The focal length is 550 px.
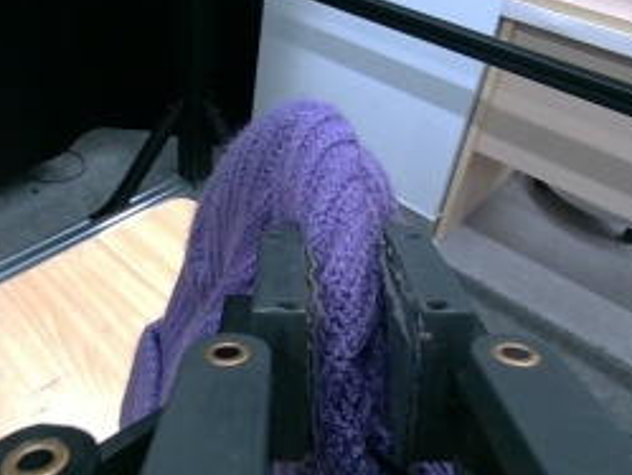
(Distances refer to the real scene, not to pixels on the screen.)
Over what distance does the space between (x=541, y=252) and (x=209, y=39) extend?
3.703 ft

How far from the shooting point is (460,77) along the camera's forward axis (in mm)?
1372

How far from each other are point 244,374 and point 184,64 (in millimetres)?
1543

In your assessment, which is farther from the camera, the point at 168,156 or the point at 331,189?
the point at 168,156

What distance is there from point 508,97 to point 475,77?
0.093 metres

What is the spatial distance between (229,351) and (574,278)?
1689 mm

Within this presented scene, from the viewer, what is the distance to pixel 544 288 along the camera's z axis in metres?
1.541

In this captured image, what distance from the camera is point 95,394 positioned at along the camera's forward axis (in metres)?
0.489

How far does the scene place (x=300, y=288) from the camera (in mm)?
84

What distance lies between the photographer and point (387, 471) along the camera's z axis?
9.0cm

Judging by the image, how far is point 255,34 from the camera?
1400 millimetres

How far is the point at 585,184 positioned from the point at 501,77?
0.321 meters

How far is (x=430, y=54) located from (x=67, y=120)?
1.057 meters

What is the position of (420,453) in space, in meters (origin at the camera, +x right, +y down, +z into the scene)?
(0.015, 0.032, 0.083)

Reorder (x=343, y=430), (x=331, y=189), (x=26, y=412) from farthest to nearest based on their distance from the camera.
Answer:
(x=26, y=412) → (x=331, y=189) → (x=343, y=430)

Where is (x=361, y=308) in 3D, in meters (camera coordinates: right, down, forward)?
(0.008, 0.012, 0.095)

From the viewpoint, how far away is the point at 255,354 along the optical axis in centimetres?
7.0

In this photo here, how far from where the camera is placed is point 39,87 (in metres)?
1.476

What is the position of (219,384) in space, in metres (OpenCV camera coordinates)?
(-0.011, 0.017, 0.064)

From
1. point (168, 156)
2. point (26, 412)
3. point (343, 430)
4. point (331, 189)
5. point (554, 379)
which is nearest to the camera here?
point (554, 379)

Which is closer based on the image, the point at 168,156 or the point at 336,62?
the point at 336,62

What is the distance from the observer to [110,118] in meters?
1.731

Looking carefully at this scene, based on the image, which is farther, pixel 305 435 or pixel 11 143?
pixel 11 143
